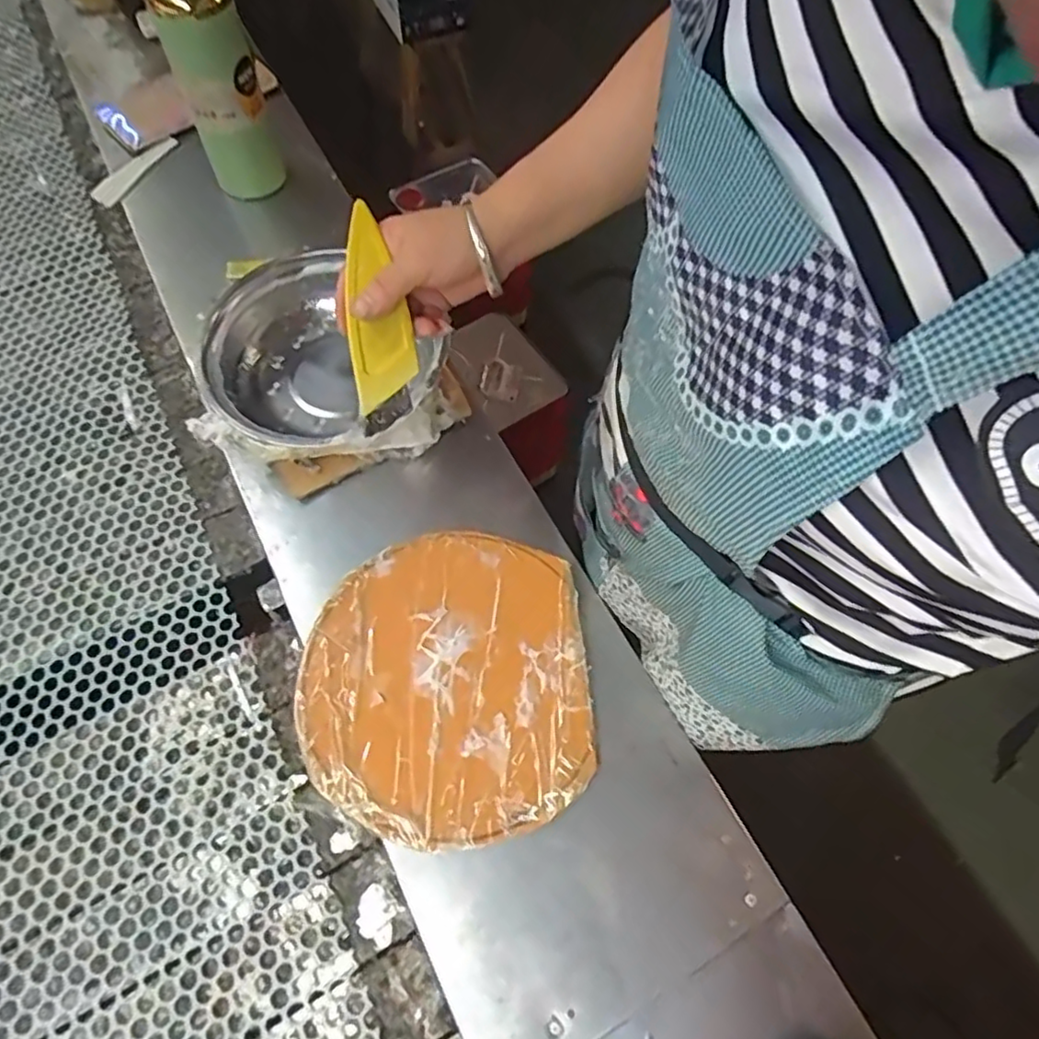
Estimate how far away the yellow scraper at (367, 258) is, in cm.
45.0
